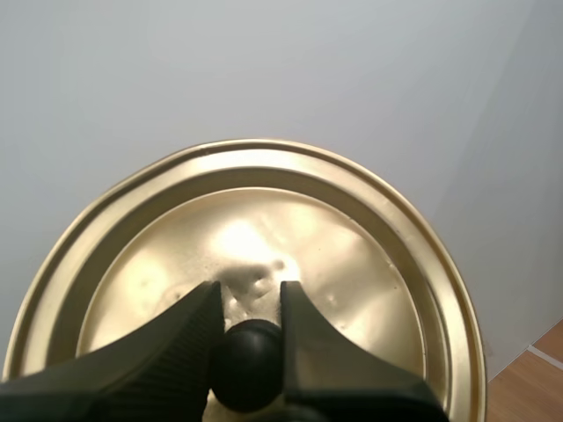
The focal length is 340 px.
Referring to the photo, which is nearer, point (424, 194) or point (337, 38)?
point (337, 38)

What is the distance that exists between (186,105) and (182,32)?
0.065m

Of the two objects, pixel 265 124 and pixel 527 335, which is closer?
pixel 265 124

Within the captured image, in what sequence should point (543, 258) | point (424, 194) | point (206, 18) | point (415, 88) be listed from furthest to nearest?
point (543, 258) > point (424, 194) > point (415, 88) > point (206, 18)

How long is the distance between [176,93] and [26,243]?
0.617ft

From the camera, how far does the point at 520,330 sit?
1.963 ft

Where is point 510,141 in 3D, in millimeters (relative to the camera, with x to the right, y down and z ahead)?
(324, -97, 492)

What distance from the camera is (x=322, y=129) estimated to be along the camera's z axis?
0.379m

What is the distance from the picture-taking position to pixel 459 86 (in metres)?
0.437

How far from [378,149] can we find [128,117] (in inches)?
10.80

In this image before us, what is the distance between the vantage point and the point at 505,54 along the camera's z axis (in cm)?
45.4

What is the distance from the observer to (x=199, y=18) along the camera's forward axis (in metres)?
0.315

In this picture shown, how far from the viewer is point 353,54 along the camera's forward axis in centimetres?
37.6

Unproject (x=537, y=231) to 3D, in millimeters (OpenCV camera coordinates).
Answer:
(414, 38, 559)

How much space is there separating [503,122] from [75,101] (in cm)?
52.4

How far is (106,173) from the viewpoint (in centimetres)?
31.0

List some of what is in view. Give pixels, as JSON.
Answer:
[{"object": "lid", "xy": [352, 255]}]

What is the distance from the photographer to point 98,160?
30.5cm
